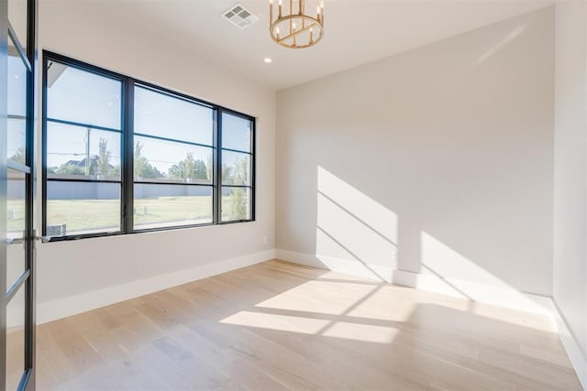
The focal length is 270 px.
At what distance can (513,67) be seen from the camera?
9.59 ft

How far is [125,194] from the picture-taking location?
122 inches

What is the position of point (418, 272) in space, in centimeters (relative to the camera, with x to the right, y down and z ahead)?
(160, 99, 350)

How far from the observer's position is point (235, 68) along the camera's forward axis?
162 inches

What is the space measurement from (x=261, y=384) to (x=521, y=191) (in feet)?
10.2

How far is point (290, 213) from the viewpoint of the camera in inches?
190

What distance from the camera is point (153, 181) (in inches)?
134

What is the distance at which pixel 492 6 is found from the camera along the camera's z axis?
2.76 metres

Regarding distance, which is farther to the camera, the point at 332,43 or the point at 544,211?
the point at 332,43

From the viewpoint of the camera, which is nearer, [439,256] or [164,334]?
[164,334]

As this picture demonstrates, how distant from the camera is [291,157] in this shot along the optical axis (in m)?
4.81

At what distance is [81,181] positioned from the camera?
2.79 m

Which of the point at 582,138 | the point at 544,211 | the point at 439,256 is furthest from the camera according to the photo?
the point at 439,256

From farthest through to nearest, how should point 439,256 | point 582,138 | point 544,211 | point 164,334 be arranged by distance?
point 439,256
point 544,211
point 164,334
point 582,138

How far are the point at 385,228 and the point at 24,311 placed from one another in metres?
3.54

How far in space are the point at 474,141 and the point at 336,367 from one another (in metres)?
2.83

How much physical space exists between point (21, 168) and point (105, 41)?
8.03 feet

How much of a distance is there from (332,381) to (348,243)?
2468 millimetres

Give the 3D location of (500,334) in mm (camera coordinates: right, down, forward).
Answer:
(1791, 1207, 2369)

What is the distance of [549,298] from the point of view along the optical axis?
2.73 meters

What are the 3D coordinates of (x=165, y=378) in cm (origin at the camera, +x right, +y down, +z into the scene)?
(-84, 120, 179)

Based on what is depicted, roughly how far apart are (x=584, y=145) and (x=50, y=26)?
4.39 metres

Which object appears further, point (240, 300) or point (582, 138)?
point (240, 300)
